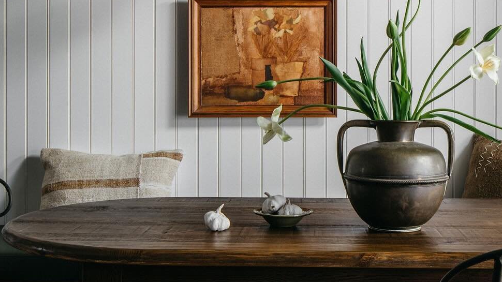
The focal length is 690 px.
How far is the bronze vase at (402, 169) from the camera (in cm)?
168.4
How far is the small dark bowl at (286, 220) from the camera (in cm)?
177.5
